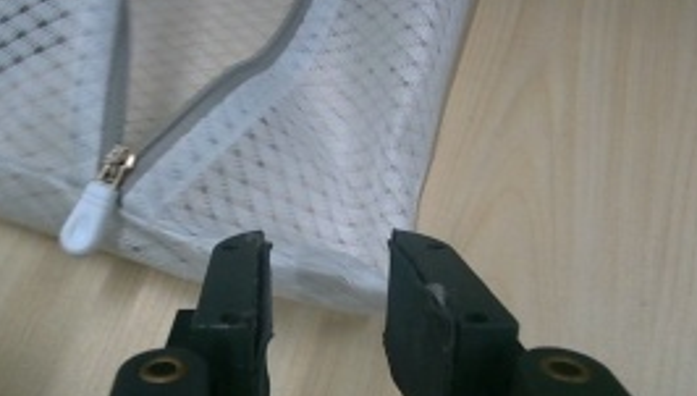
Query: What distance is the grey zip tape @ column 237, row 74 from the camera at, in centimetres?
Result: ~18.2 cm
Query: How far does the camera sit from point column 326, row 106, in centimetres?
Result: ~18.0 cm
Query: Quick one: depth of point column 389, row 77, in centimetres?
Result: ~18.3 cm
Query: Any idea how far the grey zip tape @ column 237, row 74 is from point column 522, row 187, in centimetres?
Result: ~9.5 cm
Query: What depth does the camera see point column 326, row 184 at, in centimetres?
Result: ~16.7 cm
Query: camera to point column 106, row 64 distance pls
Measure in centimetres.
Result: ~16.5 cm
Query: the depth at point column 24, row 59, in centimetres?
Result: ~16.5 cm
